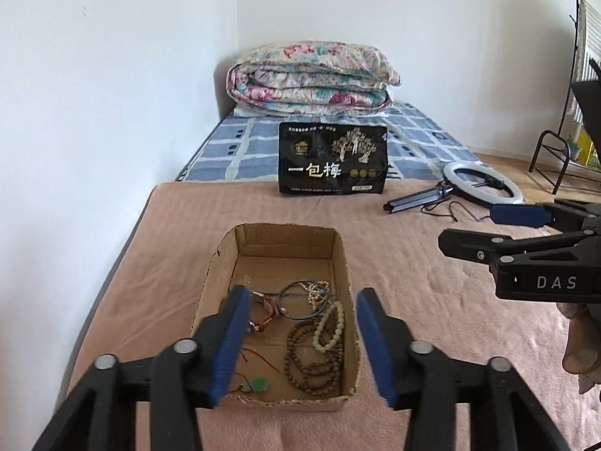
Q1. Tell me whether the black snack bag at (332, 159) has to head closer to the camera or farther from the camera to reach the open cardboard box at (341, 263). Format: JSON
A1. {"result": "closer"}

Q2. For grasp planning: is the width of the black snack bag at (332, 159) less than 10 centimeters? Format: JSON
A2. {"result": false}

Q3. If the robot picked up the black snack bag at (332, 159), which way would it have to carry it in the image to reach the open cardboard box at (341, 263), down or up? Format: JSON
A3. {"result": "down"}

